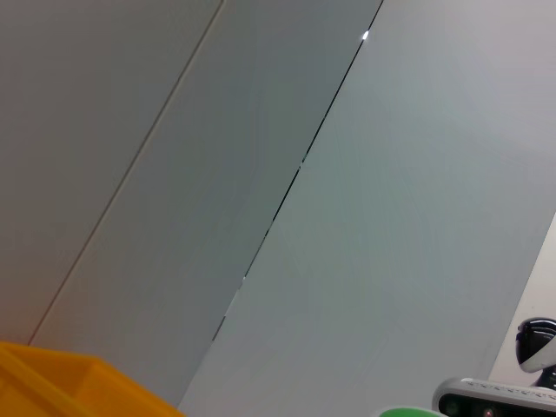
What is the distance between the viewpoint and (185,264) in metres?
0.697

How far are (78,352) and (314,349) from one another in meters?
0.378

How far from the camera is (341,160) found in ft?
2.968

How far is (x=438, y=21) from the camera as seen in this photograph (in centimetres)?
94.0

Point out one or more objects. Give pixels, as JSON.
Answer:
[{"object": "yellow bin", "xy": [61, 382]}]

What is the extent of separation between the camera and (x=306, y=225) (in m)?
0.885

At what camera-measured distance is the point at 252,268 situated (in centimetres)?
88.5

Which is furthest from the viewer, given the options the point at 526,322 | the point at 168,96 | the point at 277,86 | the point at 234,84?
the point at 526,322

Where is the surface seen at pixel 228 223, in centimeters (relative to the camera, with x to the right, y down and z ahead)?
(-6.2, 1.9, 76.3)

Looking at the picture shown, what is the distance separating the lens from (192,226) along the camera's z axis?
2.220 ft

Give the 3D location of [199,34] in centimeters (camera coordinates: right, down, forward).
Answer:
(-7.5, -18.3, 55.3)

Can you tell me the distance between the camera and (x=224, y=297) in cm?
84.8

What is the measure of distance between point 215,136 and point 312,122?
11.52 inches

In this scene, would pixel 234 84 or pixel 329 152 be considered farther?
pixel 329 152

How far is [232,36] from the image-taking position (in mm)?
606

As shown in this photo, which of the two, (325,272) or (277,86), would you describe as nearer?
(277,86)

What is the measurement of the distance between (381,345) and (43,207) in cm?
54.0

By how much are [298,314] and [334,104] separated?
0.376 m
